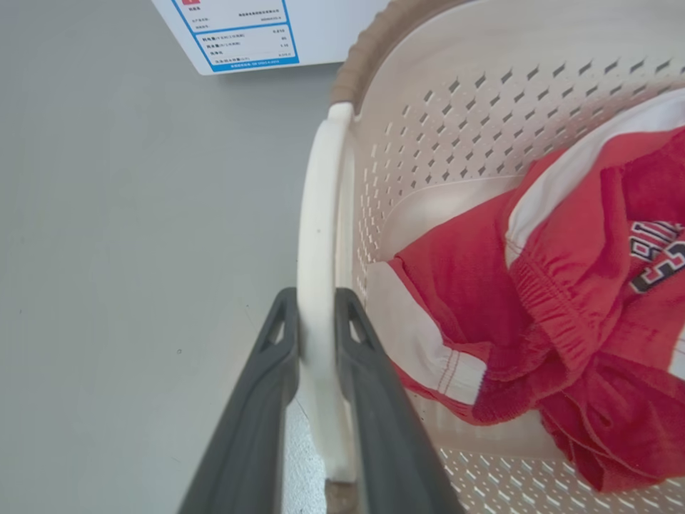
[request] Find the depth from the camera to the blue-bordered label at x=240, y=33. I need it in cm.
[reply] The blue-bordered label at x=240, y=33 sits about 21.7cm away.
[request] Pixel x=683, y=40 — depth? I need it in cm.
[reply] That's 14.0cm.
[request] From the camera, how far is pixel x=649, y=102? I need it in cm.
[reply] Roughly 16.4cm.
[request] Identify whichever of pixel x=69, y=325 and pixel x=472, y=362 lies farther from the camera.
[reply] Pixel x=69, y=325 is deeper.
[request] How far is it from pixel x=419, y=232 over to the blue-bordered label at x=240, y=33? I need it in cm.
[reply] I get 17.8cm.
